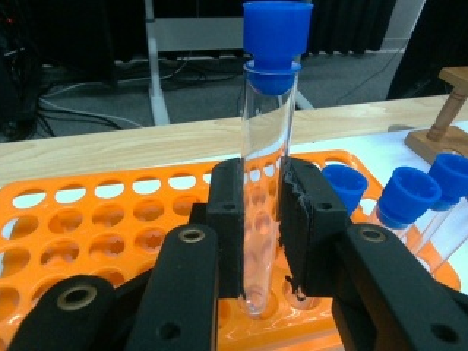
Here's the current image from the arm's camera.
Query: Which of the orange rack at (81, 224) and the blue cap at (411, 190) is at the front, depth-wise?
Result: the blue cap
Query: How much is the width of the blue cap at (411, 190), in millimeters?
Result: 15 mm
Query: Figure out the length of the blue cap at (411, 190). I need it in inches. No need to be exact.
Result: 1 in
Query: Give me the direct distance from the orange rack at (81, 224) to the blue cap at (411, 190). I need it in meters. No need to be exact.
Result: 0.16 m
